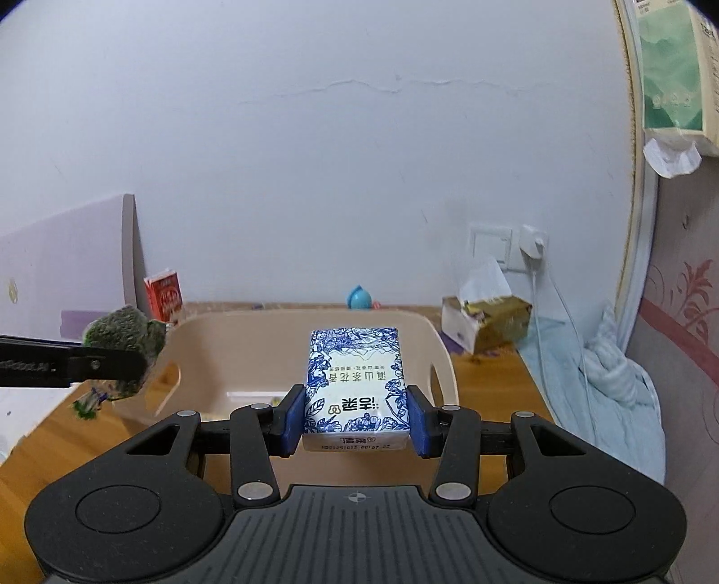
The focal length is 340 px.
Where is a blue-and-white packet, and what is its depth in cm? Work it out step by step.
Pixel: (355, 382)
Edges: (306, 389), (405, 388)
Size in the image = √((405 − 306)² + (389 − 388)²) = 99 px
Physical size ≈ 4.1 cm
Depth = focal length × physical size / size in the image = 340 × 4.1 / 99 = 14.1 cm
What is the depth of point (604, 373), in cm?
46.9
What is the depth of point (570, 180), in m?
0.542
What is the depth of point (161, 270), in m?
0.743
